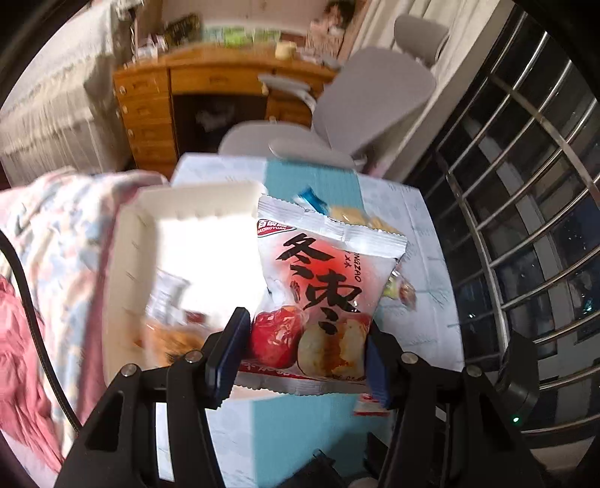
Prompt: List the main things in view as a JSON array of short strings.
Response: ["snack bag", "gripper", "bin", "small packets", "table", "desk", "chair", "patterned bedding", "curtain", "window with metal bars"]

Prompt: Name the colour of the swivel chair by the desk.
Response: The chair is grey.

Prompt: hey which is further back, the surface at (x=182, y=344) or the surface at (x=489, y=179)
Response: surface at (x=489, y=179)

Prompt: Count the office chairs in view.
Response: One chair

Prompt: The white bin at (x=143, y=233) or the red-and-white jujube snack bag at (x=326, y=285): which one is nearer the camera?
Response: red-and-white jujube snack bag

